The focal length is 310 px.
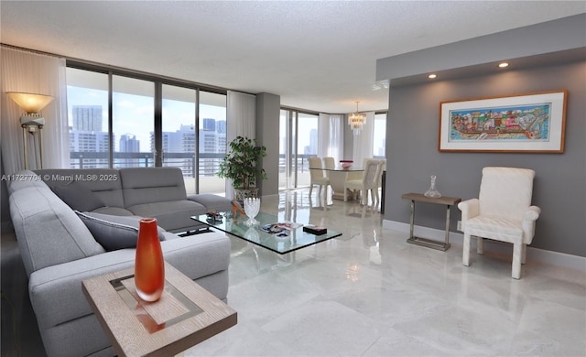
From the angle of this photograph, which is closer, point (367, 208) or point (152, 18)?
point (152, 18)

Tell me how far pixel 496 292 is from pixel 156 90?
564 centimetres

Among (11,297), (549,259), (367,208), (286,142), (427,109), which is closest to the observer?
(11,297)

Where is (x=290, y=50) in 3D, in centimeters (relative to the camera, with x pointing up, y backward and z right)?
(161, -388, -3)

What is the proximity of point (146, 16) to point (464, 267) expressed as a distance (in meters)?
3.93

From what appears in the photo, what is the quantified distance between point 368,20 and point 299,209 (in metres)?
3.64

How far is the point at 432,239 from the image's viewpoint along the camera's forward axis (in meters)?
3.97

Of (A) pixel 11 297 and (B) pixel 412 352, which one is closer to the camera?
(B) pixel 412 352

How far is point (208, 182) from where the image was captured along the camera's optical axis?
6.86m

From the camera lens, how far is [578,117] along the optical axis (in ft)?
9.97

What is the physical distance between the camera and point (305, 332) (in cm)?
187

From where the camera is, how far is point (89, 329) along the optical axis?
1.42 m

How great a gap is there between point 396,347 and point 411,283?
96cm

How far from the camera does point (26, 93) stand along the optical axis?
364 centimetres

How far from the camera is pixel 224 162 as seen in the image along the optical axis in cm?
635

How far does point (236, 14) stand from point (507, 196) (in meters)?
3.28

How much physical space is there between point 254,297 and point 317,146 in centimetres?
763

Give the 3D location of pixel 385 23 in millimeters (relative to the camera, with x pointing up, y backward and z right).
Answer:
(1517, -3006, 899)

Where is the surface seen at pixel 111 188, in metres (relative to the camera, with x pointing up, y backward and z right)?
(-0.11, -3.65, -2.15)

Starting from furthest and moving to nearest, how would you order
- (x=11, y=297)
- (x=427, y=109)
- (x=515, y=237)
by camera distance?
(x=427, y=109)
(x=515, y=237)
(x=11, y=297)

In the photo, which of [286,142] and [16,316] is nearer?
[16,316]

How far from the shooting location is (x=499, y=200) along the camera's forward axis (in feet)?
10.7

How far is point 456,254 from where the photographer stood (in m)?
3.40
